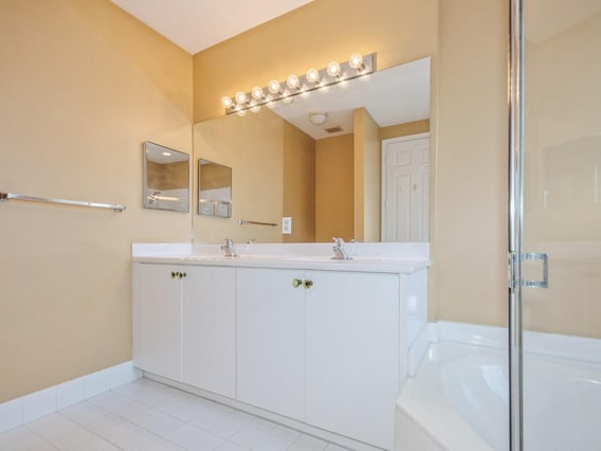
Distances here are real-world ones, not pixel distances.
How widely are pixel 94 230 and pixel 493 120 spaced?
7.44 ft

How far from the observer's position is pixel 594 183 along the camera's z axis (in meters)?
1.26

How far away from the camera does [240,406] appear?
5.33 feet

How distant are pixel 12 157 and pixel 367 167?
5.99ft

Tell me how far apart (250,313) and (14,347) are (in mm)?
1172

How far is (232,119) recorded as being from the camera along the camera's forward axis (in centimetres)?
231

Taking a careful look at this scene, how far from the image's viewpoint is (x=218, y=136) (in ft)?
7.80

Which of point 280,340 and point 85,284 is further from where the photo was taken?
point 85,284

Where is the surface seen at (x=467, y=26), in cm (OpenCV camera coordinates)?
(85, -101, 156)

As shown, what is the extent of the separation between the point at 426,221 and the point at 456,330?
572mm

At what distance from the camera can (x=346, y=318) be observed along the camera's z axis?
4.21 ft

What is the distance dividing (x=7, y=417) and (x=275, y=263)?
1.49m

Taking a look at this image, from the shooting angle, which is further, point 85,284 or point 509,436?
point 85,284

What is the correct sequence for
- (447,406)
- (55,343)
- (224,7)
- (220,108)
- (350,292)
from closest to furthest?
(447,406) < (350,292) < (55,343) < (224,7) < (220,108)

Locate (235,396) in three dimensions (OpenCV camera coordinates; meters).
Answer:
(-0.34, 0.89, 1.59)

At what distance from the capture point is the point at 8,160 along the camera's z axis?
1498mm

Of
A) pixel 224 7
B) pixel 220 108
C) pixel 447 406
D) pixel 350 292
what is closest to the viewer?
pixel 447 406

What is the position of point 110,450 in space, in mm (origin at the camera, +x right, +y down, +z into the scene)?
(-834, 988, 1343)

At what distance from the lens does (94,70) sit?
1835mm

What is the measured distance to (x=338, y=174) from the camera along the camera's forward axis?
183 centimetres

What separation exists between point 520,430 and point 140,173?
92.3 inches

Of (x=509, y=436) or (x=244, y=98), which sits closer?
(x=509, y=436)

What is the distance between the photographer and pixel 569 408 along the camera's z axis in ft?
3.74
